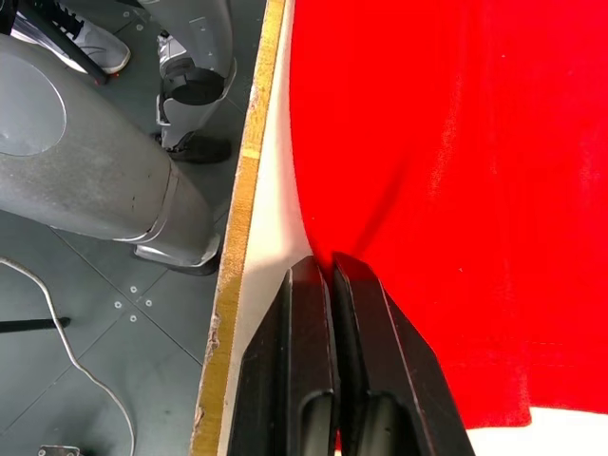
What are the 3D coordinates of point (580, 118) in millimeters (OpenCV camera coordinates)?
(101, -39, 132)

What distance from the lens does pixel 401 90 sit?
0.122 meters

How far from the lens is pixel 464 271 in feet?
0.354

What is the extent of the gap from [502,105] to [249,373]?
0.408ft

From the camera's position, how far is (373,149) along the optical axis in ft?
0.372

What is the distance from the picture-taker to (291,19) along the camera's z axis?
0.116 m

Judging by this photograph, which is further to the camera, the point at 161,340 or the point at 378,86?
the point at 161,340

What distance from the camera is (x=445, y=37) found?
0.434 feet

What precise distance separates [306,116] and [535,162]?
8.0 centimetres

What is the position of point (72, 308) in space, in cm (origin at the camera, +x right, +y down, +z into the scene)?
(-48.7, 17.2, 78.2)

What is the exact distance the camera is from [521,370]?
0.332ft

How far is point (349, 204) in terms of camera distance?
10.6 centimetres

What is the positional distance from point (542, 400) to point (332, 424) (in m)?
0.076

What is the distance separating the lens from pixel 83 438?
29.21 inches

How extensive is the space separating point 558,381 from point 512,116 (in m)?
0.086

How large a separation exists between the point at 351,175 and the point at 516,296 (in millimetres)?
61

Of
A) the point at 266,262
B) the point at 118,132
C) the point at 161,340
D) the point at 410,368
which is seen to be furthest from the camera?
the point at 161,340

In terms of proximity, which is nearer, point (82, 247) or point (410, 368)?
point (410, 368)

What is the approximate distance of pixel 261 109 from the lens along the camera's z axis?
108mm

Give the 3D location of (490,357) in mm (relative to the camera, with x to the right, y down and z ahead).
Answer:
(52, 36, 101)

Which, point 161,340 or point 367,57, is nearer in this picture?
point 367,57

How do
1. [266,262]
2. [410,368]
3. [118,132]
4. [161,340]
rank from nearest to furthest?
[410,368]
[266,262]
[118,132]
[161,340]

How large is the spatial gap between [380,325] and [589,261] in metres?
0.092
